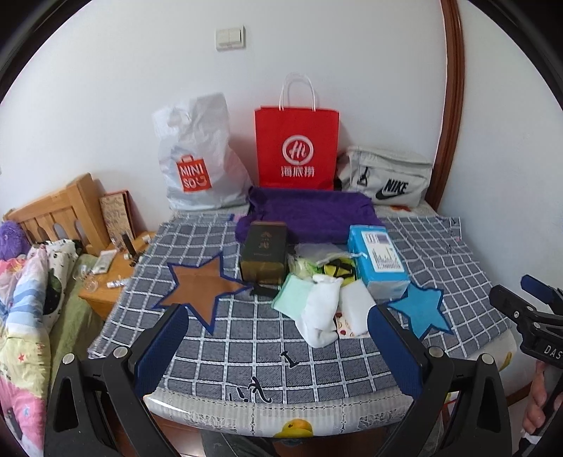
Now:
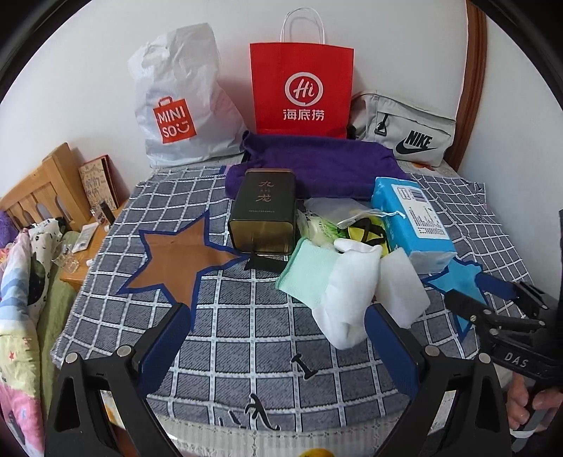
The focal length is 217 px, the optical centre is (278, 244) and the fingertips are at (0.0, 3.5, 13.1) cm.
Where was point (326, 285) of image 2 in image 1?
[305, 305]
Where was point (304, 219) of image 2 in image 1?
[293, 260]
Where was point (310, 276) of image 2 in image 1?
[294, 299]
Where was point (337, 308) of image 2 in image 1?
[312, 319]
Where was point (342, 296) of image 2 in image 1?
[314, 312]
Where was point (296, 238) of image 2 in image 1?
[286, 274]
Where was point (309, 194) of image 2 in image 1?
[298, 241]
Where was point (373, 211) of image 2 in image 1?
[343, 253]
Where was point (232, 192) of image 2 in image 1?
[241, 239]
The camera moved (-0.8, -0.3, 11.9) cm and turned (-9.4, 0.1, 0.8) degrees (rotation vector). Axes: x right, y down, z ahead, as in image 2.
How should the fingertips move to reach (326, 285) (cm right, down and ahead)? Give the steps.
Same point in image 1: (305, 305)
Lens distortion: small
With the camera's turn undone = (305, 305) rotated by (9.4, -0.1, -0.8) degrees = (304, 268)
Parallax in x = 304 - 326 = -22 px
Pixels from centre = 304 - 278 = 26 px
Depth = (focal length · move right - pixels from centre · move ahead) / parallax = (217 · (-0.8) - 26 · 11.9) / (-22) = (-173.6 - 309.4) / (-22) = -483 / (-22) = 22.0 cm
Right of the camera ≈ 5.1 cm
Down from the camera ≈ 4.3 cm
Offset = (right, down, depth) - fingertips = (5.1, 4.3, 22.0) - (0.0, 3.5, 13.1) = (5.1, 0.8, 8.9) cm
Between the fingers? no
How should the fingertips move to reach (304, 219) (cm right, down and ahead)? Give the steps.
Same point in image 1: (293, 260)
Lens distortion: too large to triangulate
Estimated depth ≈ 28.9 cm
Right of the camera = (x - centre x) · depth / focal length = (304 - 278) · 28.9 / 217 = 3.5 cm
Down from the camera = (y - centre y) · depth / focal length = (219 - 244) · 28.9 / 217 = -3.3 cm
Offset = (right, down, depth) - fingertips = (3.5, -3.3, 28.9) - (0.0, 3.5, 13.1) = (3.5, -6.8, 15.8) cm
Between the fingers? no
